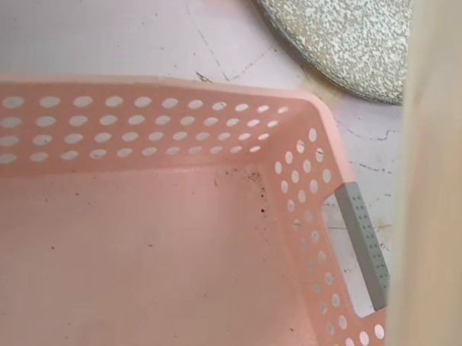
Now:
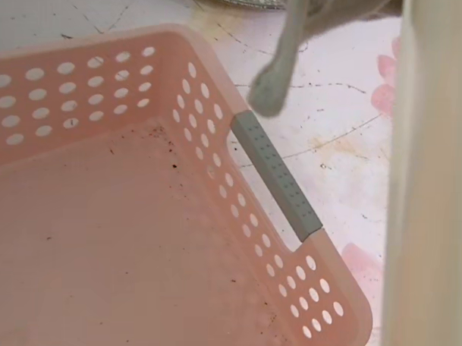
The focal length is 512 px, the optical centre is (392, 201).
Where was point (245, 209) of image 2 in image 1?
[322, 267]
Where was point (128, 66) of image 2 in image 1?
[262, 117]
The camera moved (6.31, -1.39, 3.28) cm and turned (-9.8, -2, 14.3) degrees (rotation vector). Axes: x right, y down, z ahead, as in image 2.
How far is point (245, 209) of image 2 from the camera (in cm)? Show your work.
In image 1: (322, 267)
Lens distortion: small, but non-square pixels can throw off triangulation
Estimated depth ≈ 32.9 cm
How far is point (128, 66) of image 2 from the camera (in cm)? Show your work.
In image 1: (262, 117)
Lens distortion: small, but non-square pixels can throw off triangulation
Estimated depth ≈ 30.3 cm
